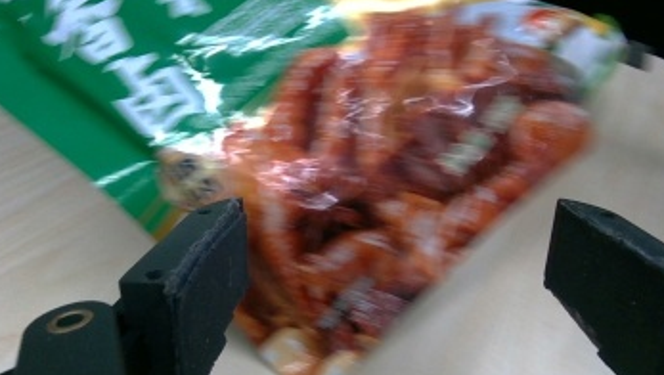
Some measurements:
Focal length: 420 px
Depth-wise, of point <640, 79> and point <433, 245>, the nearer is point <433, 245>.
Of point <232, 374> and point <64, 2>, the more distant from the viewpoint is point <232, 374>.
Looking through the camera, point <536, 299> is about 186 millimeters away.
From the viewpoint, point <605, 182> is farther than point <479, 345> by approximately 70 millimeters.
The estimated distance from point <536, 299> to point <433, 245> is 74 millimeters.
